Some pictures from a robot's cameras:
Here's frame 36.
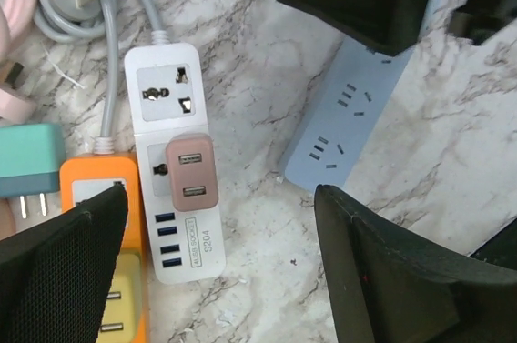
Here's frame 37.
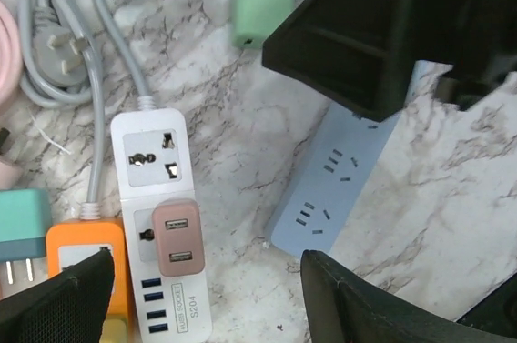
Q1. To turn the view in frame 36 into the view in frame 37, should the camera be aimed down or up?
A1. Up

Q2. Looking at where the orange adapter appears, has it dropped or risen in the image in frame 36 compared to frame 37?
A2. Risen

